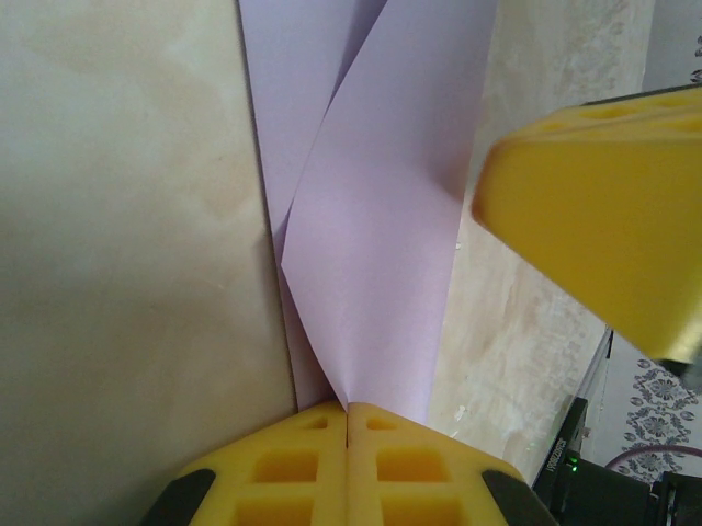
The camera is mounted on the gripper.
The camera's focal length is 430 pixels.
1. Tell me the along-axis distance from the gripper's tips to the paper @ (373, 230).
1.5 cm
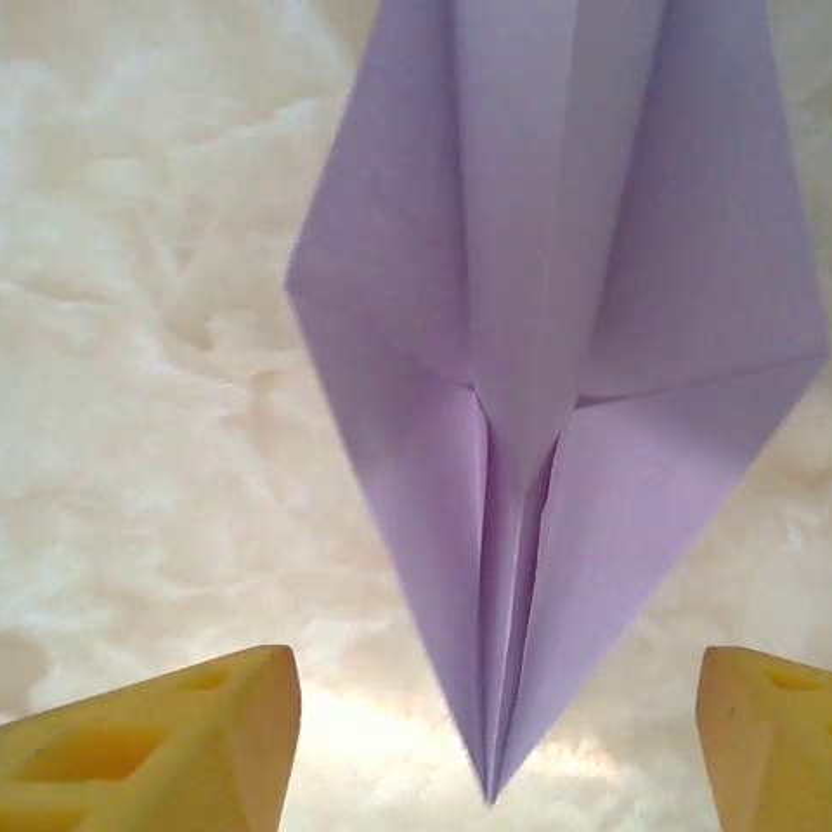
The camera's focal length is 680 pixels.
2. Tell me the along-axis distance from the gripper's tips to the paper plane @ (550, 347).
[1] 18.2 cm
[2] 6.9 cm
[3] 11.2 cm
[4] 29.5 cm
2
